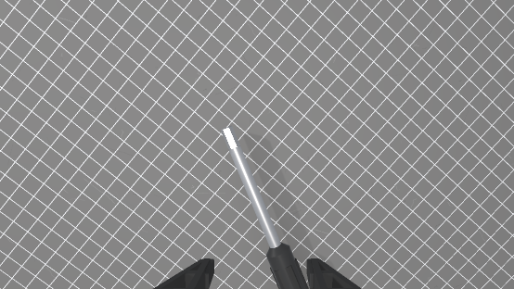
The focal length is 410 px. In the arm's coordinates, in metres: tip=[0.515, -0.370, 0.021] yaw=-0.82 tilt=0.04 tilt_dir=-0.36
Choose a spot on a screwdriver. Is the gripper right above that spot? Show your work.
Screwdriver: pixel (277, 249)
Spot straight below the gripper: (260, 235)
Error right in the picture: about 0.008 m
Error up in the picture: about -0.003 m
Picture right, in the arm's axes = (cos(yaw), sin(yaw)) = (cos(-0.82), sin(-0.82)) = (0.682, -0.731)
Picture up, in the arm's axes = (-sin(yaw), cos(yaw)) = (0.731, 0.682)
Move = error right * picture right + error up * picture up = 0.008 * (0.682, -0.731) + (-0.003) * (0.731, 0.682) = (0.003, -0.008) m
Goal = tip + move = (0.515, -0.370) + (0.003, -0.008) = (0.518, -0.378) m
Distance to move = sqrt(0.003^2 + (-0.008)^2) = 0.009 m
Lined up (within 0.02 m)? 0.009 < 0.02, so yes
